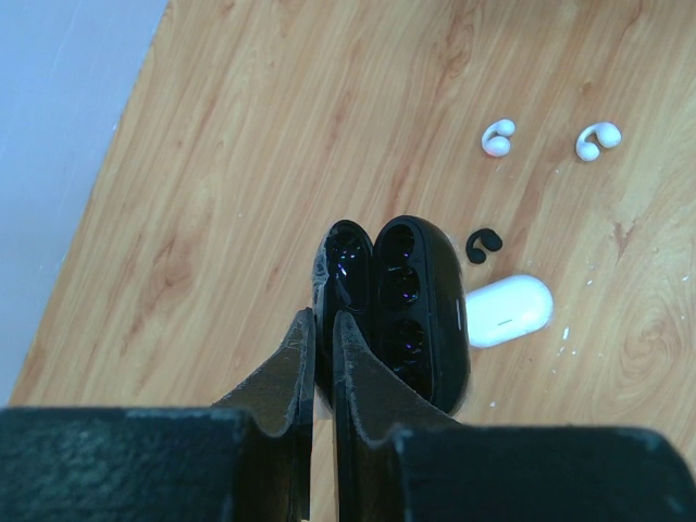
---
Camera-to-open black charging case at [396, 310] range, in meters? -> 0.146 m.
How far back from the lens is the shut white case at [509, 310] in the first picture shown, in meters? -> 0.318 m.
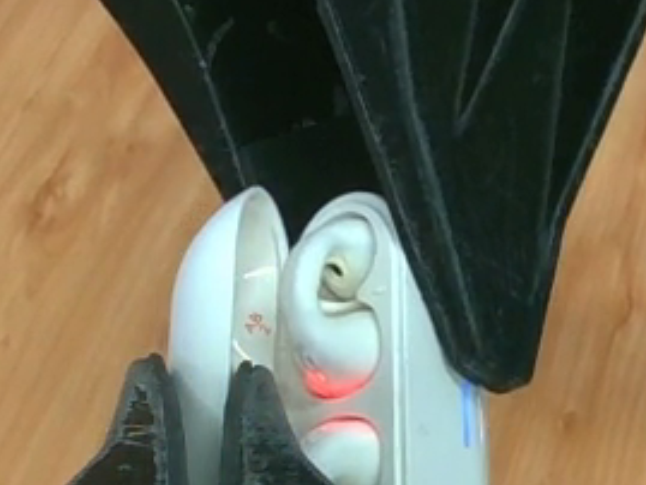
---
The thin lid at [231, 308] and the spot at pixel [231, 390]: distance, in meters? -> 0.015 m.
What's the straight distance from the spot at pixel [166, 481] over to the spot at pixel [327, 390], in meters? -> 0.051 m.
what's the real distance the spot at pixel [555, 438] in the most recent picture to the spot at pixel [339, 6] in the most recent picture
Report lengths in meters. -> 0.336 m.
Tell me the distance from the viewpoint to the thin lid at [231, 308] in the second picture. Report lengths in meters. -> 0.142 m.
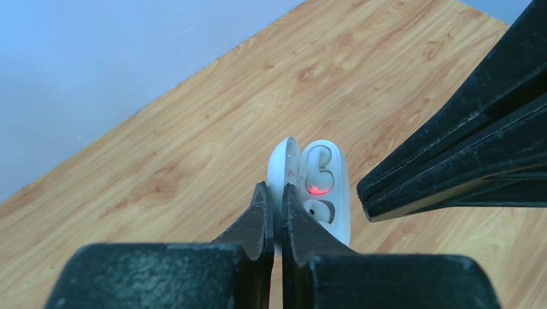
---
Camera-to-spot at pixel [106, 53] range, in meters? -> 0.411 m.
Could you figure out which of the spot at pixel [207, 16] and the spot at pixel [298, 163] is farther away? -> The spot at pixel [207, 16].
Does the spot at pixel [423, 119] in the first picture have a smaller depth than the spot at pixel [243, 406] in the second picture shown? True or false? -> False.
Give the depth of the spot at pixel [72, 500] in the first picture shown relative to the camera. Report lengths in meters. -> 0.030 m.
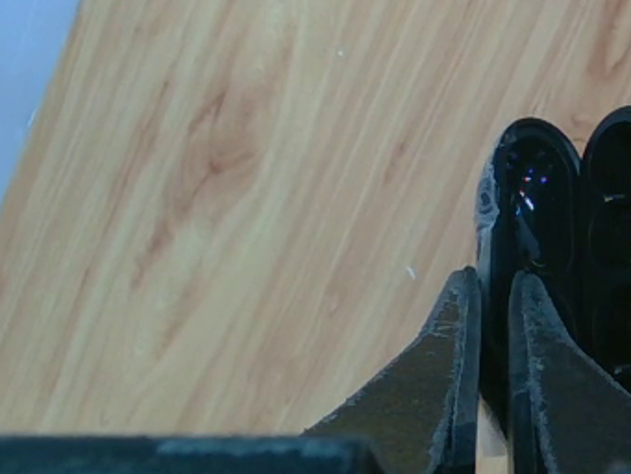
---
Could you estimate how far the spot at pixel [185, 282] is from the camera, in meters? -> 0.490 m.
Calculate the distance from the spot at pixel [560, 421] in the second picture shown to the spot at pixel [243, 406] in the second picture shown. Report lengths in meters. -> 0.352 m.
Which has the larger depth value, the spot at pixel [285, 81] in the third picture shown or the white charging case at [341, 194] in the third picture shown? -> The spot at pixel [285, 81] in the third picture shown.
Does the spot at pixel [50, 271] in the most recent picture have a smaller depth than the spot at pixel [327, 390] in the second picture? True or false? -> False.
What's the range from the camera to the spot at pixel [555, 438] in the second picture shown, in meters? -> 0.448 m.
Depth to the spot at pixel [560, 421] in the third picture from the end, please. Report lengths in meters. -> 0.453 m.
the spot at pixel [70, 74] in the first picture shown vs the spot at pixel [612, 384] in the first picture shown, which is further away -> The spot at pixel [70, 74] in the first picture shown.
